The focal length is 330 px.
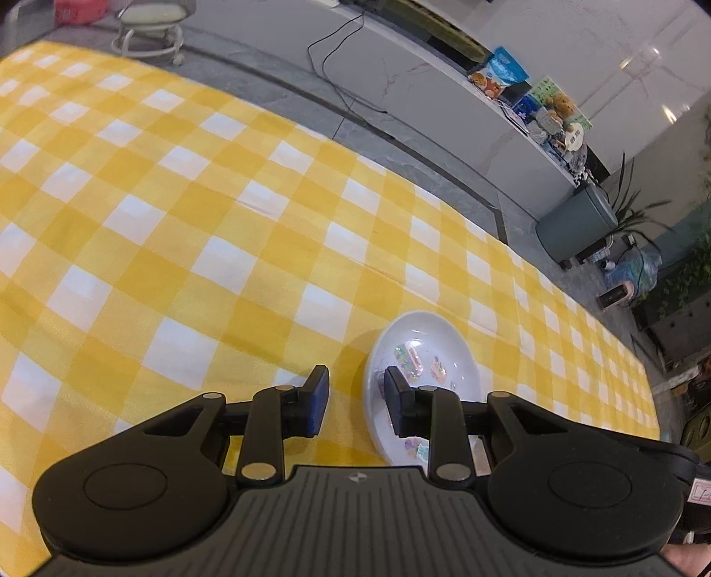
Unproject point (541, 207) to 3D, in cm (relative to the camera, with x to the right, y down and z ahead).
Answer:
(89.4, -43.0, 139.4)

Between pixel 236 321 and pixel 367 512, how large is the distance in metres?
0.125

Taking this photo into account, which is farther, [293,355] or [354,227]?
[354,227]

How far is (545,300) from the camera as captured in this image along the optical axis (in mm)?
324

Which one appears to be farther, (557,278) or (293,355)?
(557,278)

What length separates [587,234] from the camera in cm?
121.0

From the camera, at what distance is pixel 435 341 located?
19.3 cm

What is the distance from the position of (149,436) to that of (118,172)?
171 mm

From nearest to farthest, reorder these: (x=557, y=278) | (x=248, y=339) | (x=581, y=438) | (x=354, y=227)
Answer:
(x=581, y=438) < (x=248, y=339) < (x=354, y=227) < (x=557, y=278)

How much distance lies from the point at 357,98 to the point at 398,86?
0.557 feet

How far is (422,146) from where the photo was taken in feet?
3.944

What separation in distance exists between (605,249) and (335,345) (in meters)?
2.121

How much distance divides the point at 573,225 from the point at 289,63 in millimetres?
1388

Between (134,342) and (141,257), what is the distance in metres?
0.045

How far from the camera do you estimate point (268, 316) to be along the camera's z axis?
0.165 meters

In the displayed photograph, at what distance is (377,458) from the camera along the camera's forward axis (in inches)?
6.14

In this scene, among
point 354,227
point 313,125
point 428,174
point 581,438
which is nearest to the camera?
point 581,438

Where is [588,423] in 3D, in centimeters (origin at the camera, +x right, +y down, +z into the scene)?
(24.9, 13.7, 27.4)

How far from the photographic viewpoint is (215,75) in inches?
33.00

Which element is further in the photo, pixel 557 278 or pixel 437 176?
pixel 557 278

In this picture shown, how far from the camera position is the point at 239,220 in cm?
18.3

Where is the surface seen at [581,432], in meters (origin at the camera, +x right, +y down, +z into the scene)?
(0.056, 0.034, 0.064)

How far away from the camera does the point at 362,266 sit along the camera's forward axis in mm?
213
